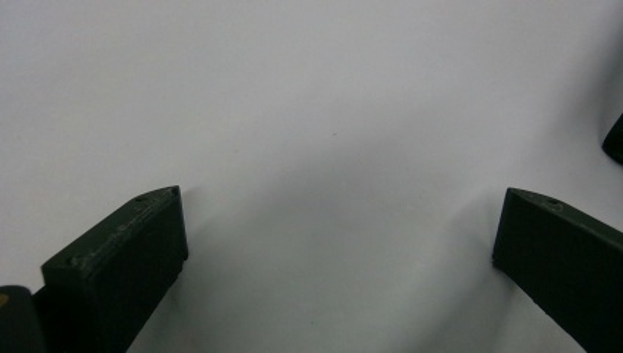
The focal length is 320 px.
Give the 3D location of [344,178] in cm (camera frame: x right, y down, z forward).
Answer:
(1.1, 0.1, 11.1)

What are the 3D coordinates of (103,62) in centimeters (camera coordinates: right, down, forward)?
(-9.0, -4.9, 13.7)

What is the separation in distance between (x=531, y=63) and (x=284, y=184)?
0.386ft

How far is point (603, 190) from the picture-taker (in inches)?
4.25

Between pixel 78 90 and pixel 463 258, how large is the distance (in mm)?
159

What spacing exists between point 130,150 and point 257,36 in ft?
0.241

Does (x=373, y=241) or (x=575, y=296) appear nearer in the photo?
(x=575, y=296)

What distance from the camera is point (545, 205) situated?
74 mm

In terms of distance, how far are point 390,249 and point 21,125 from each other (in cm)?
14.6

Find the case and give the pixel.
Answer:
(614, 138)

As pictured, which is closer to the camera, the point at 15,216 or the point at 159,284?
the point at 159,284

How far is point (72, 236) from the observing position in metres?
0.103

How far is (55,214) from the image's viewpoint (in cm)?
10.7

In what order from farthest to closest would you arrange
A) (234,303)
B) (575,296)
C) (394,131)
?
1. (394,131)
2. (234,303)
3. (575,296)

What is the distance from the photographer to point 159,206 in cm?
7.5

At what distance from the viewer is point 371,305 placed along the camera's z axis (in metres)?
0.093

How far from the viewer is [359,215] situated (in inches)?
4.14

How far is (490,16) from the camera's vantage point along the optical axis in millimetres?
149
